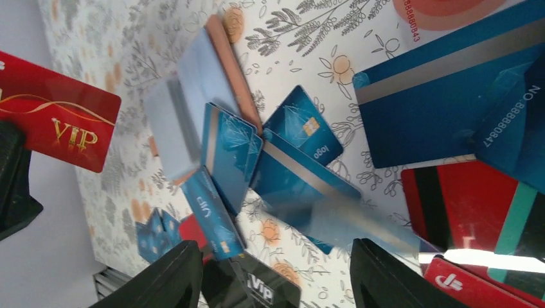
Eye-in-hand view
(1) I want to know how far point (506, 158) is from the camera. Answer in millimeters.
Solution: 112 millimeters
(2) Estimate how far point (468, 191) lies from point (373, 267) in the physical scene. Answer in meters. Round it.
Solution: 0.08 meters
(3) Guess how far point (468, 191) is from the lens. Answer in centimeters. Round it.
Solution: 12 centimeters
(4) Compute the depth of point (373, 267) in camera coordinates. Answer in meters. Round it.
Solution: 0.07 meters
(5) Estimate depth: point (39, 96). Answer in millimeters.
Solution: 167 millimeters
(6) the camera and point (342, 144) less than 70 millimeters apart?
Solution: no
